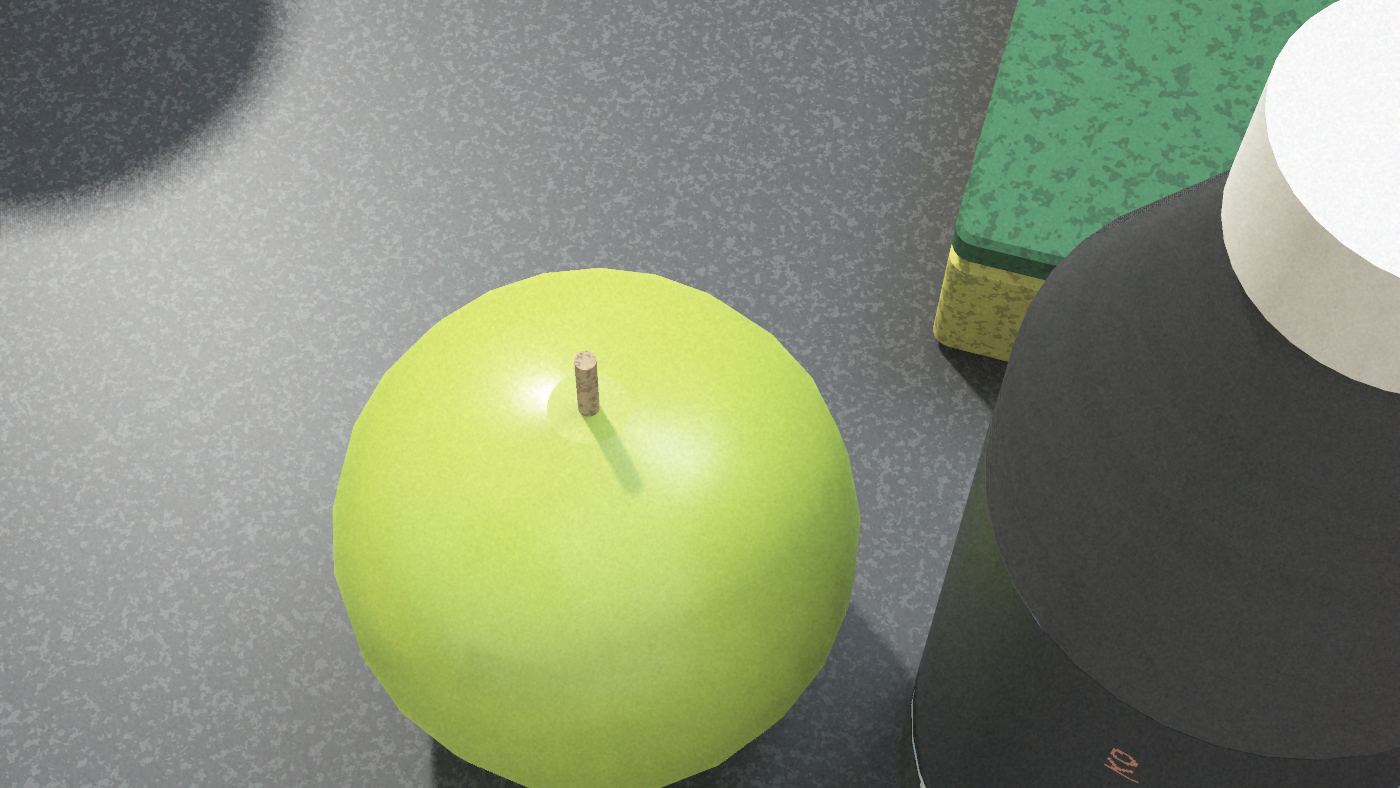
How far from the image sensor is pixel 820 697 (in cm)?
26.4

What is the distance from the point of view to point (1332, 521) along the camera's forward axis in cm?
15.2

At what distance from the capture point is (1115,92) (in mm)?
282

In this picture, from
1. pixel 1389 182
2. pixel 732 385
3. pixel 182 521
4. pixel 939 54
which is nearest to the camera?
pixel 1389 182

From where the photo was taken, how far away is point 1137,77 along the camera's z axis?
0.929ft

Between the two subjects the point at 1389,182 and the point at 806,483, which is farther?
the point at 806,483

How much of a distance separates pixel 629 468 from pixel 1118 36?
0.121 metres

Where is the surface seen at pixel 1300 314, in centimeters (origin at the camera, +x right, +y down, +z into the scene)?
(4.5, -0.6, 14.2)

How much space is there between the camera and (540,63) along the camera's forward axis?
0.322 meters

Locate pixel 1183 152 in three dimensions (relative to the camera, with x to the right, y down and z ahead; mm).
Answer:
(71, -35, 276)

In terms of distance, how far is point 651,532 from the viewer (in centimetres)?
21.1

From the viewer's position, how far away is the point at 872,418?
28.7cm

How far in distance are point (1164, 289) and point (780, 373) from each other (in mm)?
76

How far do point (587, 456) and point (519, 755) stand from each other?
0.123ft

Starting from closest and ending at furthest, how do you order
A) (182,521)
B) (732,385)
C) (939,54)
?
(732,385) → (182,521) → (939,54)

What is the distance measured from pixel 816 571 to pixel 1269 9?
12.8 cm

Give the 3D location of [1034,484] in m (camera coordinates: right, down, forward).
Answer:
(0.030, 0.008, 0.170)

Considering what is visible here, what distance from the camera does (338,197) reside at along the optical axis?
307mm

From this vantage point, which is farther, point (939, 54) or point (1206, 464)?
point (939, 54)

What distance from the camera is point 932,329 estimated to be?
0.969 feet

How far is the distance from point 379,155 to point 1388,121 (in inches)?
7.96

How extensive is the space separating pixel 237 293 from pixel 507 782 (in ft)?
0.303
